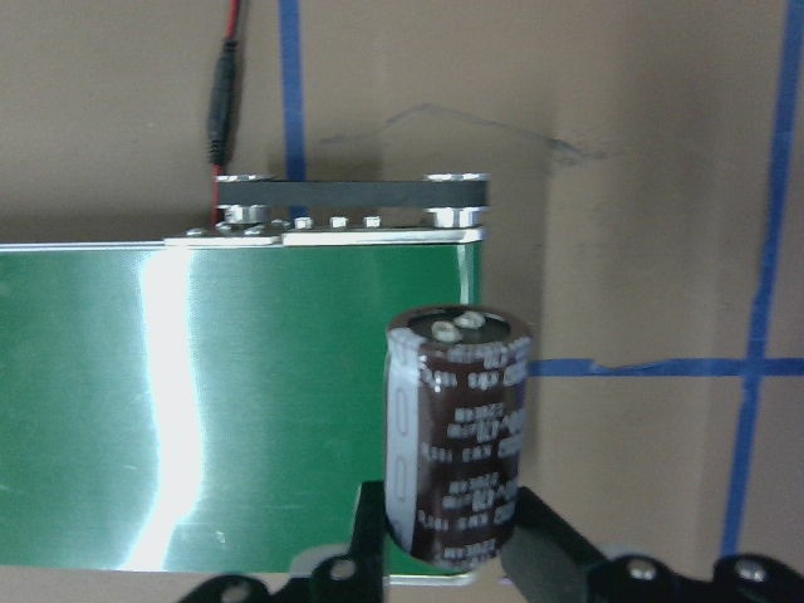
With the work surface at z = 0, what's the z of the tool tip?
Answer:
0.148 metres
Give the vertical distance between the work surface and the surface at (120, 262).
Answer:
0.065 metres
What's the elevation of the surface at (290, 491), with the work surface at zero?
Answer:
0.066 metres
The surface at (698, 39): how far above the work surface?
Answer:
0.000 metres
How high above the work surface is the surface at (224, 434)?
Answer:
0.065 metres
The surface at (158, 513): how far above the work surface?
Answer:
0.066 metres
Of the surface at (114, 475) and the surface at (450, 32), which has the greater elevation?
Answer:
The surface at (114, 475)
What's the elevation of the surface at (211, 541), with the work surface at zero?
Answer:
0.067 metres
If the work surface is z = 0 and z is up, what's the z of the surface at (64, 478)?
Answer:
0.065 metres
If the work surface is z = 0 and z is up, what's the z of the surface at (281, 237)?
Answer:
0.065 metres
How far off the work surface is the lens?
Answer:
0.289 metres
